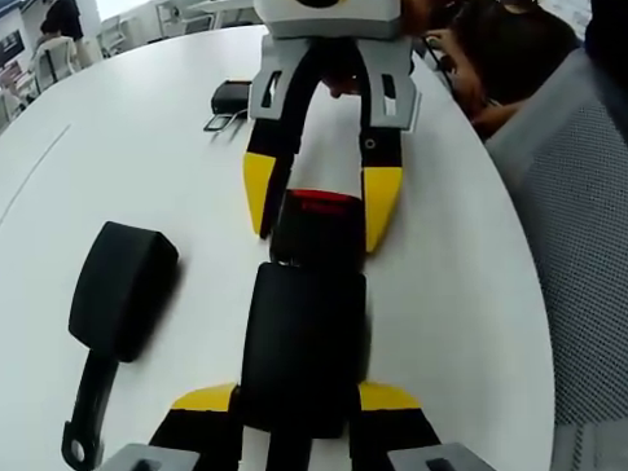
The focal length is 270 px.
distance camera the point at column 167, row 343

0.125m

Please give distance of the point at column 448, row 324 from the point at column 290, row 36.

0.199m

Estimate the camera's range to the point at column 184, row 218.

0.174m

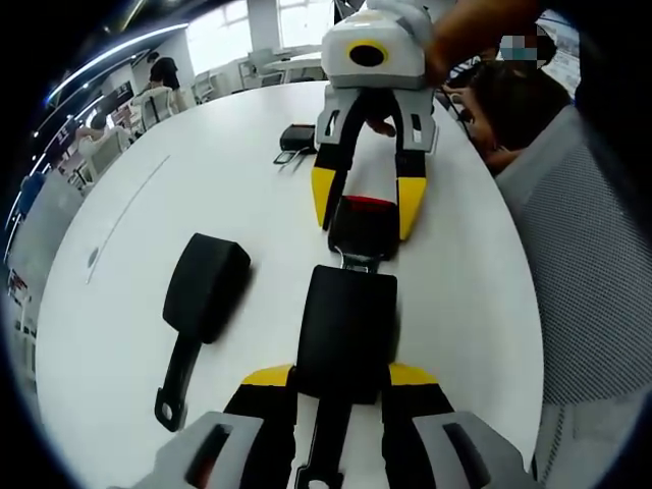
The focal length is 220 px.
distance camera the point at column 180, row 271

0.128m

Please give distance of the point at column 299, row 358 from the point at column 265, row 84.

2.488m

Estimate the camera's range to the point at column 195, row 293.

0.121m

